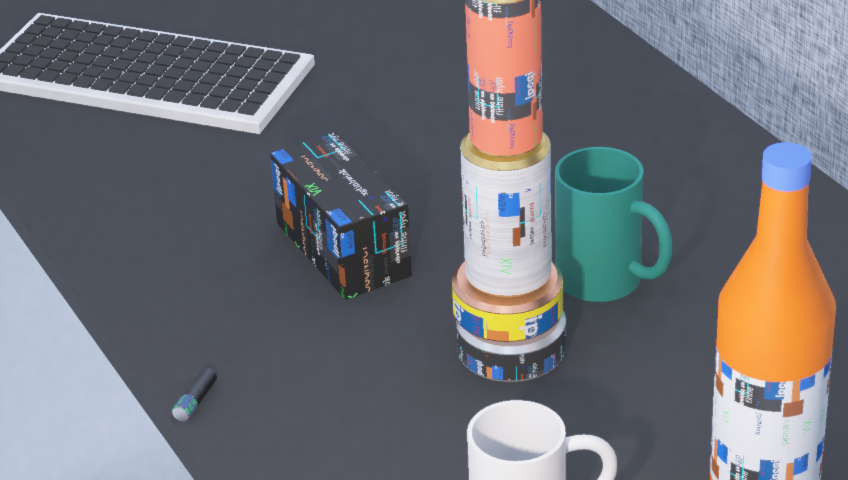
1. Relative to the camera, is the mug at [604, 224] farther off than the bottle at [774, 339]?
yes
2. Depth of the can at [507, 219] from the viewer? Use a full sentence.
The distance from the camera to the can at [507, 219] is 1.53 meters.
3. I want to know how far the mug at [604, 224] is from the can at [507, 219]. Use a full sentence.
The Euclidean distance from the mug at [604, 224] to the can at [507, 219] measures 0.14 meters.
4. Depth estimate for the box at [341, 215], please. Use a full sentence.
In camera coordinates, the box at [341, 215] has a depth of 1.67 meters.
